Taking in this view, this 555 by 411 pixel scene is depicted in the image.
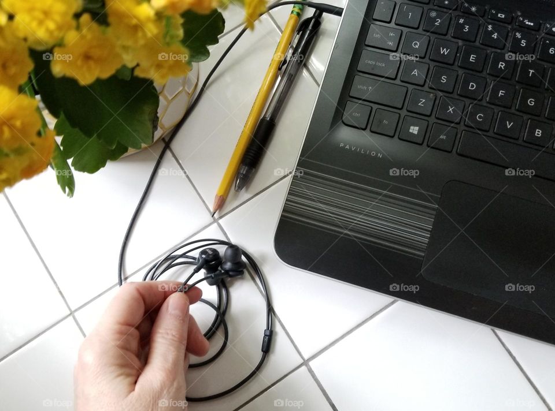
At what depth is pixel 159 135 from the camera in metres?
0.48

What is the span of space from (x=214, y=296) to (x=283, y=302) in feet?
0.25

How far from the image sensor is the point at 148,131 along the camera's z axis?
301 millimetres

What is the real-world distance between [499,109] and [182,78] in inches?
11.9

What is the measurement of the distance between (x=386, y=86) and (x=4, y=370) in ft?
1.65

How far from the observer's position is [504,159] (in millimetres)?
412

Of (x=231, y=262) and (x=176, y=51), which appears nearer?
(x=176, y=51)

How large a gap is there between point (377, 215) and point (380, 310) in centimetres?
12

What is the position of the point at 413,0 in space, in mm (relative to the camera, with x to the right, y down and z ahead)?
(131, -199, 419)

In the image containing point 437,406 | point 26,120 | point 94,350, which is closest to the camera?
point 26,120

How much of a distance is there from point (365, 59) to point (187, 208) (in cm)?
25

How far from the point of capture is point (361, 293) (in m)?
0.47

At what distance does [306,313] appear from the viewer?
47cm

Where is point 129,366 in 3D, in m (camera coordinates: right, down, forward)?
(-0.13, 0.14, 0.38)

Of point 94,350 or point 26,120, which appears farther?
point 94,350

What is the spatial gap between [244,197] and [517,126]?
285 mm

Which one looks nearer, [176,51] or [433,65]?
[176,51]

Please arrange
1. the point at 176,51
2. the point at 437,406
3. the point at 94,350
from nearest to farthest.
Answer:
the point at 176,51, the point at 94,350, the point at 437,406

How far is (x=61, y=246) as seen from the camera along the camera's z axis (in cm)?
49

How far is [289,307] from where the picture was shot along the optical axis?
0.47 m

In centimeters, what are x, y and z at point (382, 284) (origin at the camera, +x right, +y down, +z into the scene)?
(10, 8, 41)

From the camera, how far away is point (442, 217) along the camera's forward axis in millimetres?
418

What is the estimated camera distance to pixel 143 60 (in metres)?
0.23
